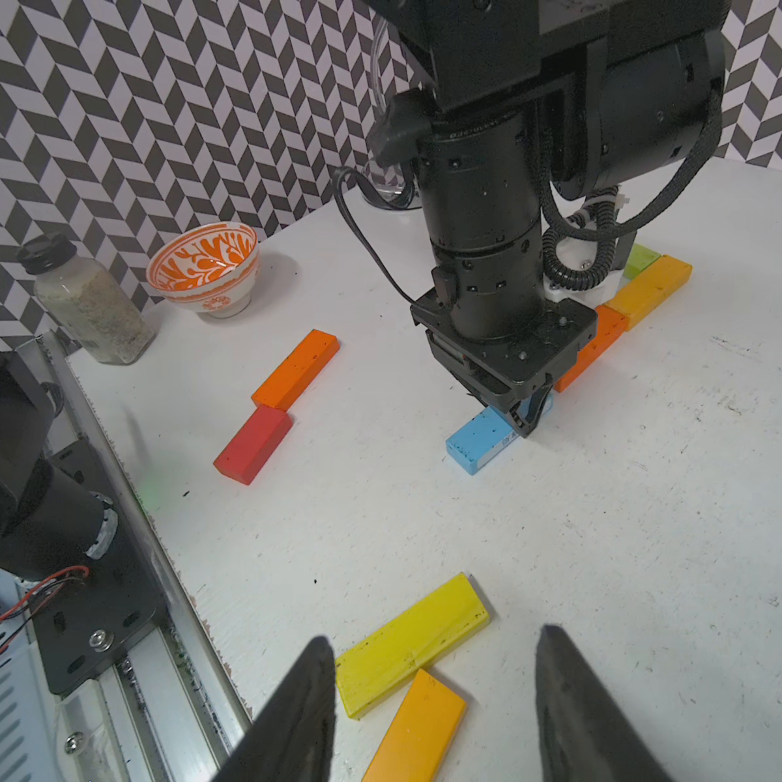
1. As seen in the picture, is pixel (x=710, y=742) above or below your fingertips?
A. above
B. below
B. below
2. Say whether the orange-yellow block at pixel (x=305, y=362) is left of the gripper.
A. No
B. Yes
B. Yes
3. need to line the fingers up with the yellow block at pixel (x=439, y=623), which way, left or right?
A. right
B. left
A. right
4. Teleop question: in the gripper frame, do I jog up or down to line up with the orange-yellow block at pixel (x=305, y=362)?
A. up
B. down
B. down
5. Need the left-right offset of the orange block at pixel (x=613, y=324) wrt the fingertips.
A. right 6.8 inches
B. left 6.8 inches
A. right 6.8 inches
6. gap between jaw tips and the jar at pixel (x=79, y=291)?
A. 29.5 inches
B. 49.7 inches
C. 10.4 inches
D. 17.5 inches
D. 17.5 inches
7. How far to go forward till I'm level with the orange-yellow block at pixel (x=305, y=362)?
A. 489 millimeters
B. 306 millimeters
B. 306 millimeters
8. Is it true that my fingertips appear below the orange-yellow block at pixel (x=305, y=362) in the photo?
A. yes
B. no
A. yes
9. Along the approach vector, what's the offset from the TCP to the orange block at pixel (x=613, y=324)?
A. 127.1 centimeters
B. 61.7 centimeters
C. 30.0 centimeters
C. 30.0 centimeters
